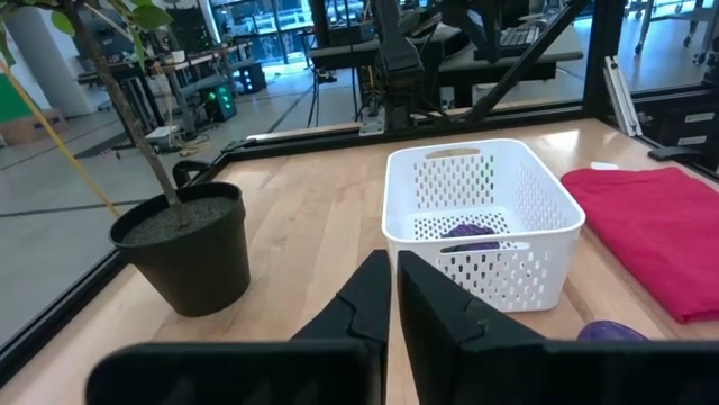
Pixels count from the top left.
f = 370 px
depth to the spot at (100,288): 42.3 cm
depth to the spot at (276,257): 42.9 cm
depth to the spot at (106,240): 232.6 cm
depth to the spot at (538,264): 26.5 cm
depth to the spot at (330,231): 46.0 cm
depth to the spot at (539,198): 32.6 cm
